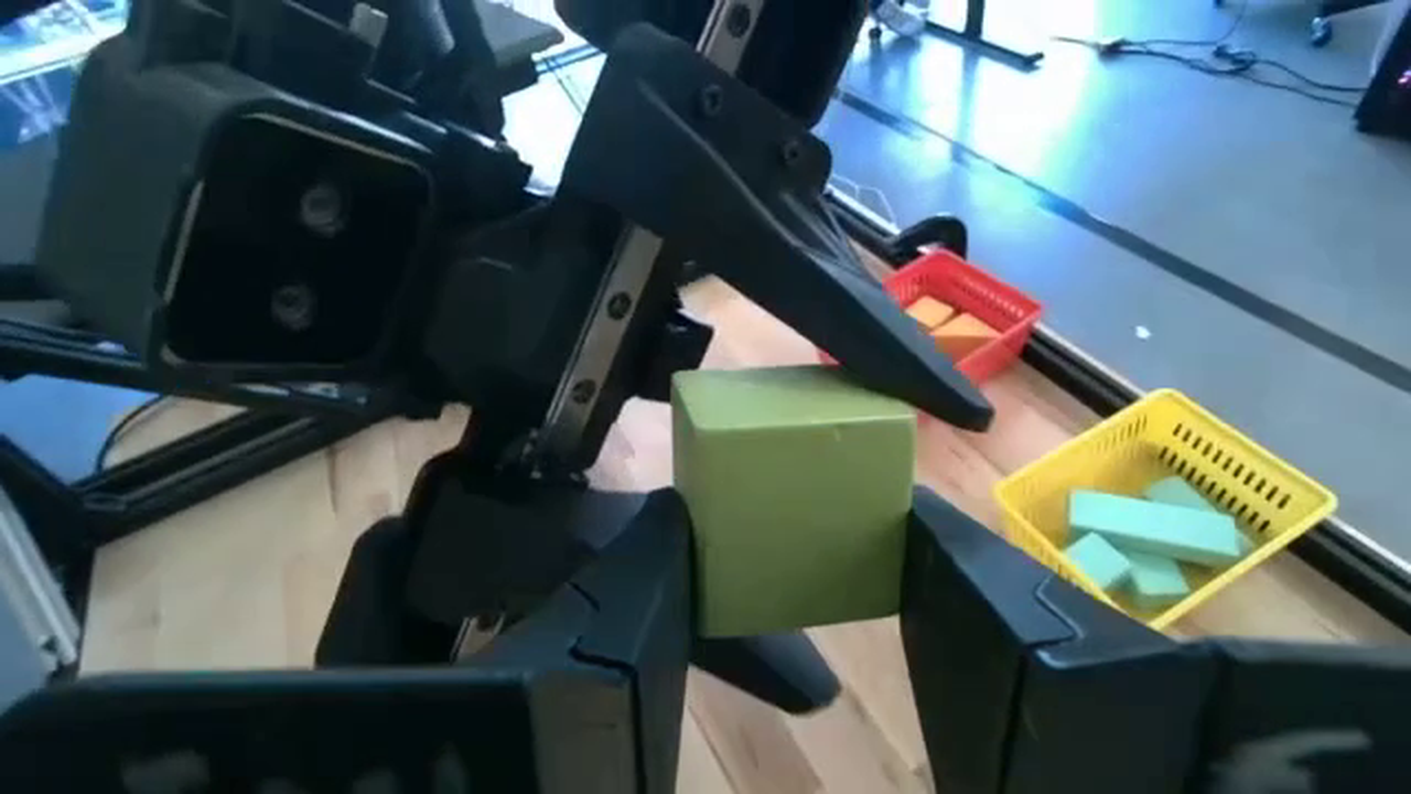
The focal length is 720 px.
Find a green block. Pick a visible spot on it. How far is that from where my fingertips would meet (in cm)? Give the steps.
Where the fingertips would meet: at (788, 522), depth ≈ 10.9 cm
Green block: at (790, 442), depth ≈ 9.3 cm
Ahead = object depth − fingertip depth = 9.3 − 10.9 = -1.6 cm
Right of the fingertips ≈ -0.1 cm
Down from the fingertips ≈ -1.3 cm
Distance = √(ahead² + right² + down²) = √((-1.6)² + (-0.1)² + (-1.3)²) = 2.1 cm
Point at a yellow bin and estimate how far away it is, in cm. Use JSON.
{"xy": [1158, 440], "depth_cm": 48.0}
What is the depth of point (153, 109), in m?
0.106
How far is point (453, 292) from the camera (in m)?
0.143
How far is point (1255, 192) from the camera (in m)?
2.132
